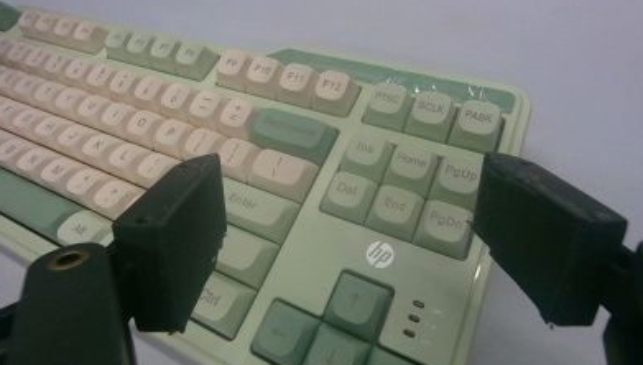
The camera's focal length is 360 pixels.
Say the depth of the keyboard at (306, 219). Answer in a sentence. Looking through the camera, the keyboard at (306, 219) is about 5.5 inches away.
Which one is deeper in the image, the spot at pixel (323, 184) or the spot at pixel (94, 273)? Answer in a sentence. Of the spot at pixel (94, 273) and the spot at pixel (323, 184), the camera is farther from the spot at pixel (323, 184).
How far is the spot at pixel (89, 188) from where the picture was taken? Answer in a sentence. The image puts the spot at pixel (89, 188) at a depth of 6.3 inches.
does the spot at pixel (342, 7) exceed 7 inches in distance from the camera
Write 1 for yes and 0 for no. 1
